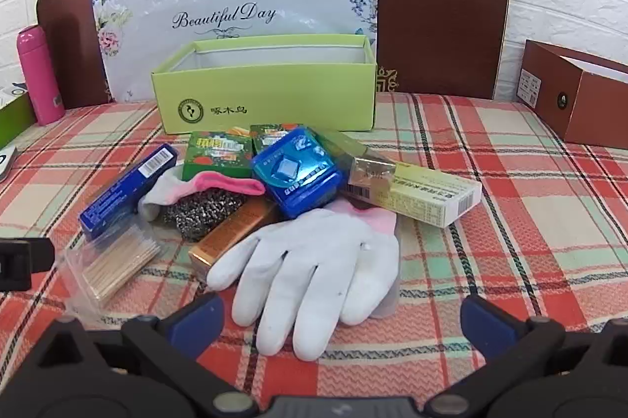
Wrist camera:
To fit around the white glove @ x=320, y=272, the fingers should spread 9cm.
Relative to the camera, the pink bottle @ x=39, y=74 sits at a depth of 48cm.
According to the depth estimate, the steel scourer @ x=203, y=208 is 28cm from the camera.
